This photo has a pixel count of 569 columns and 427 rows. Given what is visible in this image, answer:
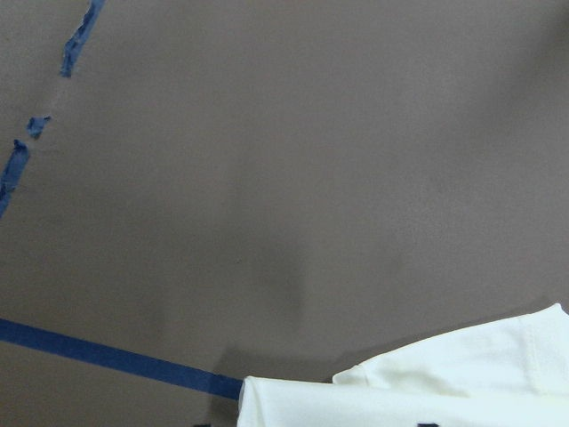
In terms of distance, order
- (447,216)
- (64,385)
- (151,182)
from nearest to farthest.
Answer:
1. (64,385)
2. (151,182)
3. (447,216)

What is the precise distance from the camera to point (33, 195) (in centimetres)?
22.3

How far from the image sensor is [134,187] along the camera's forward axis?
0.763 feet

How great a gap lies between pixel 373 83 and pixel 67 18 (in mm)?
198

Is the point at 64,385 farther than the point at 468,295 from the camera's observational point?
No

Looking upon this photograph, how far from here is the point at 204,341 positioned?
21.6 centimetres

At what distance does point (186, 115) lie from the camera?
249mm

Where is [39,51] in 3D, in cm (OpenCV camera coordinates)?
(-14.7, -9.9, 24.6)

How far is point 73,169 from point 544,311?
28.5cm

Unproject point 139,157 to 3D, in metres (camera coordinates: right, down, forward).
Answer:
(-0.084, -0.034, 0.238)

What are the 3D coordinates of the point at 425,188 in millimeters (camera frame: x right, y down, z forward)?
(88, -17, 259)

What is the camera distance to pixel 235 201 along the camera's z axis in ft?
0.78

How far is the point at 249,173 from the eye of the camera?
0.802ft

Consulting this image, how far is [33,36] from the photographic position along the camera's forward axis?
248 mm

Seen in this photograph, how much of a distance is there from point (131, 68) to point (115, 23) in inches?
1.31

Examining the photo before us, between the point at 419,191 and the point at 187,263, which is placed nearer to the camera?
the point at 187,263

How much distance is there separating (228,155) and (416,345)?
152 mm

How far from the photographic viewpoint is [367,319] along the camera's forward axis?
0.23 m

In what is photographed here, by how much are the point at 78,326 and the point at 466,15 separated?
326 mm

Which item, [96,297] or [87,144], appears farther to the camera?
[87,144]

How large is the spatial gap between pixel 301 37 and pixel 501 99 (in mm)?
145

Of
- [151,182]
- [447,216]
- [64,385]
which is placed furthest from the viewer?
[447,216]

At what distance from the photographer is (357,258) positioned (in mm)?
240
